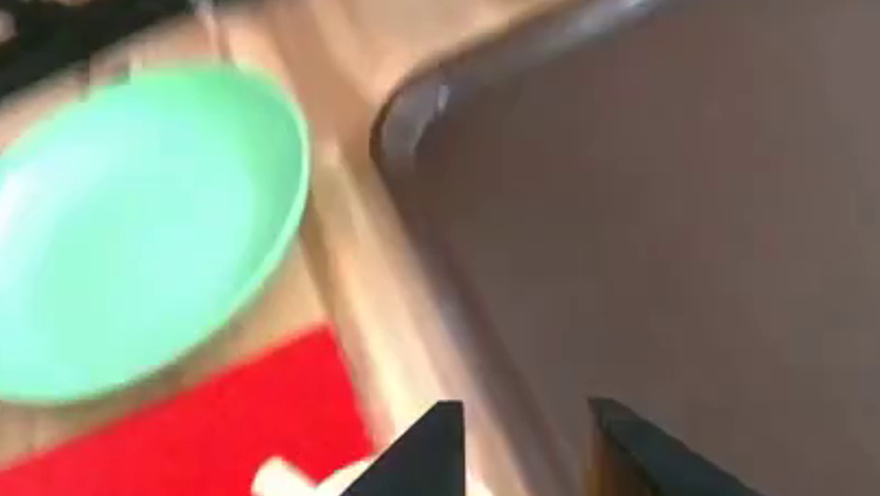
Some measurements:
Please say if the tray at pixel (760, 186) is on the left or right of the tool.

right

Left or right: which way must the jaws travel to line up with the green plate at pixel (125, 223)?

left

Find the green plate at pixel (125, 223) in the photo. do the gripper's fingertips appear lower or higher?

lower

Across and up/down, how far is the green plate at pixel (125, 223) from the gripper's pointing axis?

left 23.2 centimeters and down 6.1 centimeters

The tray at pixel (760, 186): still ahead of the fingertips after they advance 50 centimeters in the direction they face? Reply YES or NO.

NO

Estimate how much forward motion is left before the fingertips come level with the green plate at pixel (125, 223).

36.9 centimeters

